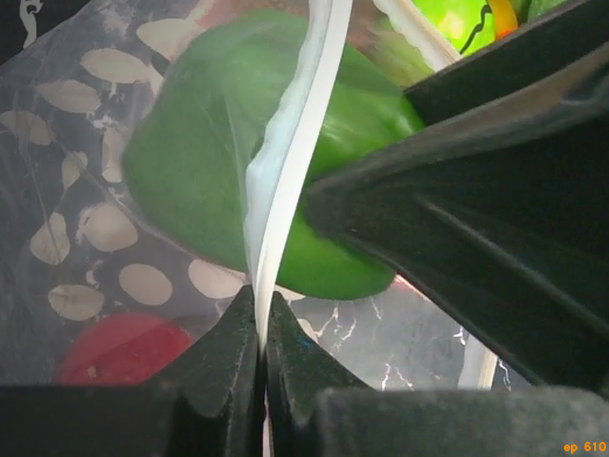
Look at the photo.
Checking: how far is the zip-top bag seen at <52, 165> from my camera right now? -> Along the camera's viewing axis, the zip-top bag seen at <52, 165> is 29.0 cm out.
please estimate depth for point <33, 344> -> Point <33, 344> sits 28.6 cm from the camera.
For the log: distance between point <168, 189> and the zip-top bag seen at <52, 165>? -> As the crow flies, point <168, 189> to the zip-top bag seen at <52, 165> is 18.1 cm.
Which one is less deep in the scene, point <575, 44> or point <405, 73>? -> Comparing point <575, 44> and point <405, 73>, the smaller distance from the camera belongs to point <575, 44>.
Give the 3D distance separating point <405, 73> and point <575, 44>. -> Taking depth into account, point <405, 73> and point <575, 44> are 4.9 cm apart.
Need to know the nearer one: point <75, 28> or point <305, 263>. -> Checking point <75, 28> against point <305, 263>, the one with less depth is point <305, 263>.
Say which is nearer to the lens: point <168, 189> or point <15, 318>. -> Between point <15, 318> and point <168, 189>, the nearer to the camera turns out to be point <168, 189>.
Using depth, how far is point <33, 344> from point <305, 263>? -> From point <33, 344> to point <305, 263> it is 22.5 cm.
